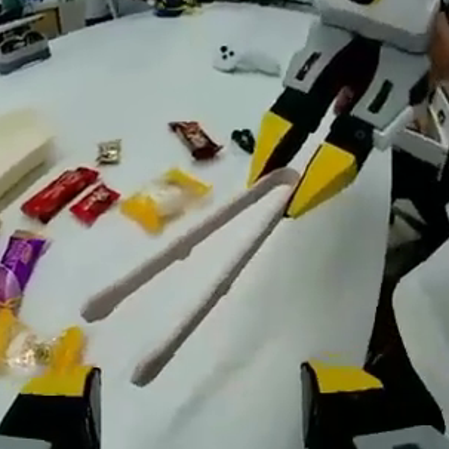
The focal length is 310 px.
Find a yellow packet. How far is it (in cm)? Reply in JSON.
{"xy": [172, 193], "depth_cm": 27.3}
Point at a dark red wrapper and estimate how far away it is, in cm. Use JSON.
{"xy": [46, 203], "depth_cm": 27.8}
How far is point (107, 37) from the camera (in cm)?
88.2
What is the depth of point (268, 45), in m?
0.730
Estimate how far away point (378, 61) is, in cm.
16.1
